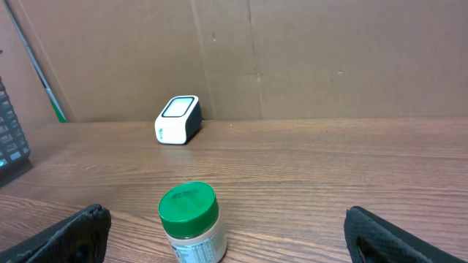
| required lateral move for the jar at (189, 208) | Left. |
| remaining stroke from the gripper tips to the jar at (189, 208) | 12.5cm. |
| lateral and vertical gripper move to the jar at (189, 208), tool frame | 4.7cm to the left / 11.1cm down. |
